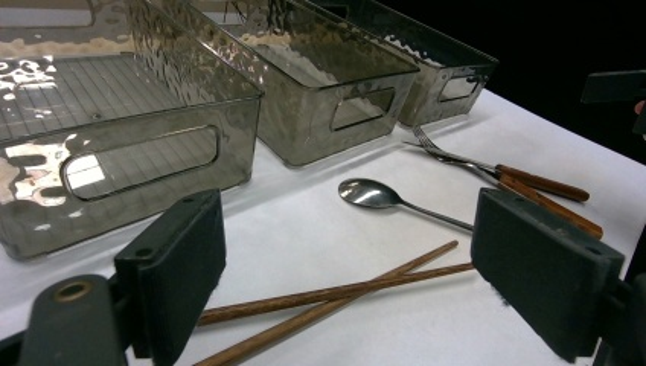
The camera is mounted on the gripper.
I'd like the distance from the camera to point (453, 209). Give it in inches.
Answer:
The depth is 11.6 in.
Where along the depth axis is point (57, 98), counting from the camera (inches)?
Answer:
11.4 in or so.
How much more distant than the chopsticks at (335, 293) is point (78, 121) (inches)?
Answer:
Estimated 3.0 in.
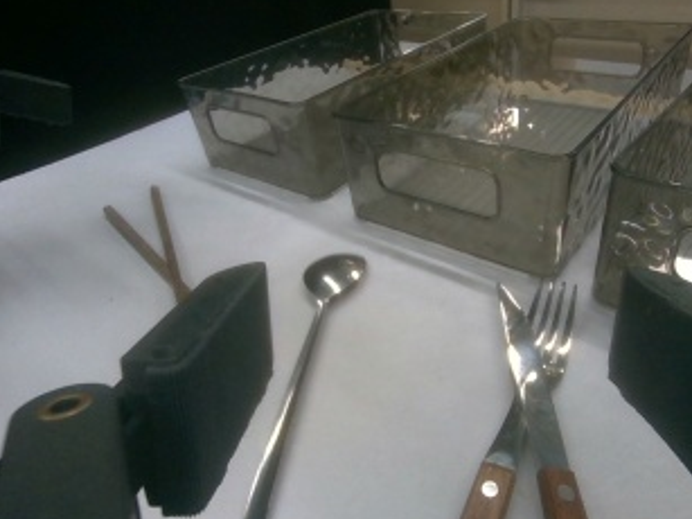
I'd like the distance from the camera to point (474, 199). Give it in inches.
Answer:
The depth is 11.6 in.
Where along the depth axis is point (483, 276), counting from the camera (inches)?
Answer:
10.9 in or so.
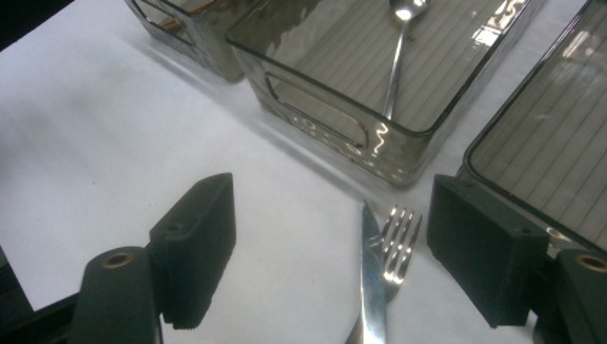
I'd like the distance from the camera to point (355, 298). Give it in inches.
Answer:
The depth is 7.8 in.
Where along the depth axis is point (225, 195), counting from the camera (inches)?
Answer:
3.5 in or so.
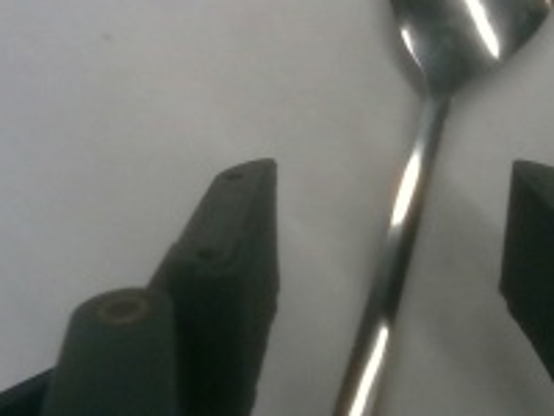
I'd like the distance from the camera to the spoon at (403, 206). Give it in inches.
Answer:
The depth is 5.0 in.
Where along the depth axis is point (26, 40), counting from the camera (inches)?
Answer:
5.7 in or so.
